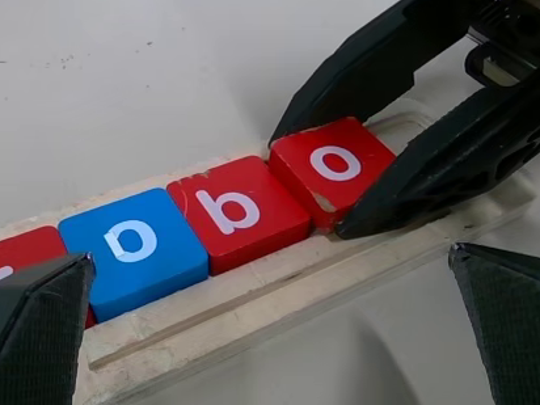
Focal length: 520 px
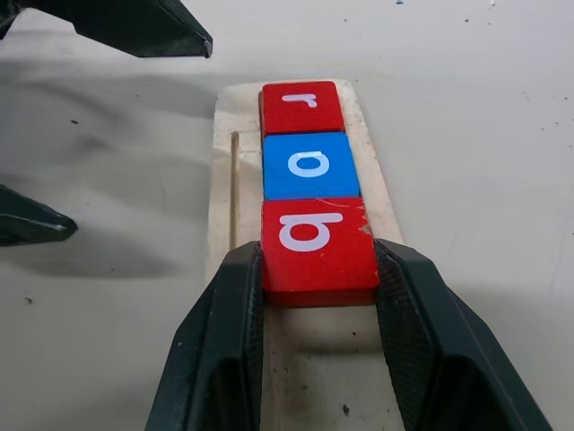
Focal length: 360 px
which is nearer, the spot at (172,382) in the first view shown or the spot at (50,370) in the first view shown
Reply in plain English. The spot at (50,370) in the first view shown, by the look of it.
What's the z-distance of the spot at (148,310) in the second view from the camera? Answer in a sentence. Its depth is about 10.2 centimeters.
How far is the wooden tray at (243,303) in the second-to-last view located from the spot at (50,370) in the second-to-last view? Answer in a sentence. I'd say 5.9 centimeters.
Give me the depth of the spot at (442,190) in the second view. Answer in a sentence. That's 12.5 centimeters.
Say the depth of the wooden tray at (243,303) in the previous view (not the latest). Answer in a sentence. It's 12.8 centimeters away.
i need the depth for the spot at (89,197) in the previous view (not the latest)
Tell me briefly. Approximately 15.6 centimeters.
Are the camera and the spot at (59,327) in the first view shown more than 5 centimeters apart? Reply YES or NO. YES
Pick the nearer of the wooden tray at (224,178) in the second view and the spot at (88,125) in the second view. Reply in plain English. The wooden tray at (224,178) in the second view, I think.
